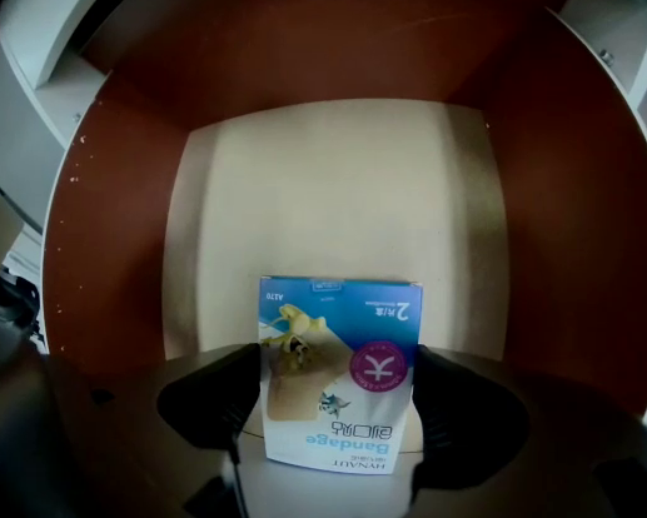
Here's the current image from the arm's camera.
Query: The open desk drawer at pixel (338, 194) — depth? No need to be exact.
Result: 13 cm
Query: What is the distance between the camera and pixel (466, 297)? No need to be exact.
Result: 11 cm
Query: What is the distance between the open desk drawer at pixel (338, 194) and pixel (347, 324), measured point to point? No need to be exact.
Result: 9 cm
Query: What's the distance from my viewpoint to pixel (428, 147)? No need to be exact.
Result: 12 cm
